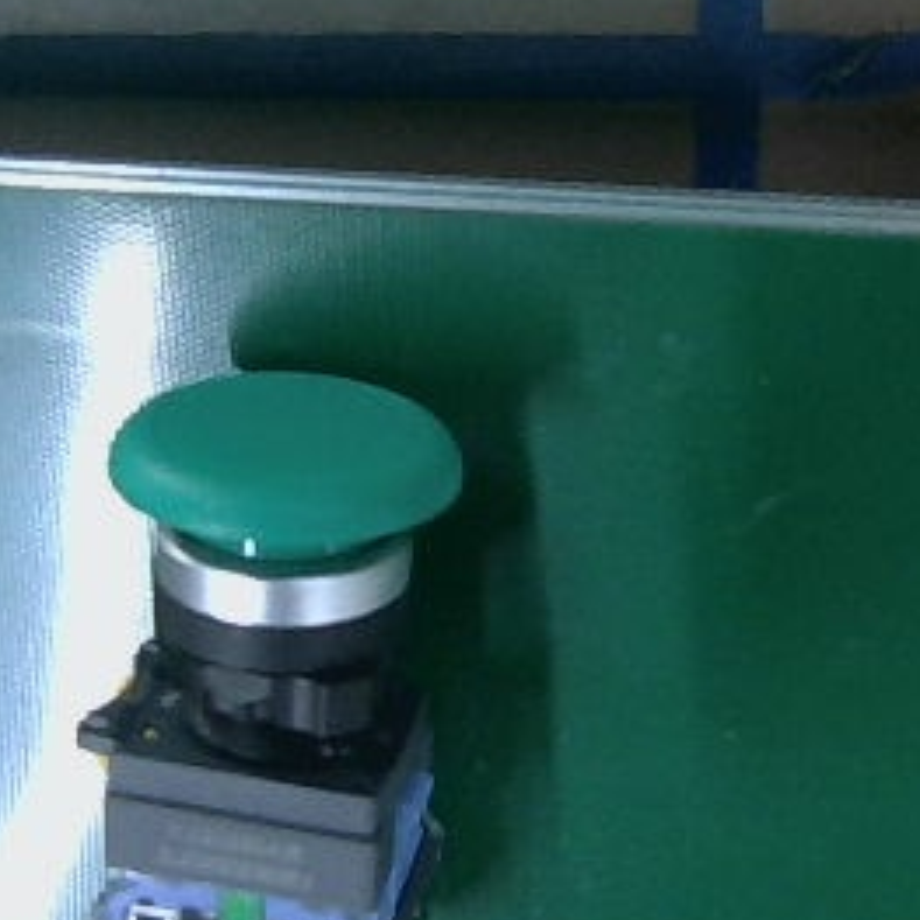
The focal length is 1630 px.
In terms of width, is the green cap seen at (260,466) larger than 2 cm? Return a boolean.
True
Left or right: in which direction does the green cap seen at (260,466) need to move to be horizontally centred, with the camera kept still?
right
